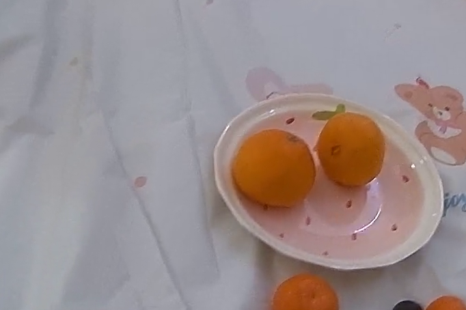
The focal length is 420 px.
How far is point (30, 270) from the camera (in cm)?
25.5
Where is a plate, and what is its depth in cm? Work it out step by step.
Location: (374, 224)
Edges: (216, 144), (440, 219)
Size in the image = √((440 - 216)² + (219 - 144)²) = 236 px
Physical size ≈ 19.9 cm
Distance = focal length × physical size / size in the image = 420 × 19.9 / 236 = 35.4 cm
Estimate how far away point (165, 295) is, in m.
0.273
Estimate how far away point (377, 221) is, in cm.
35.2
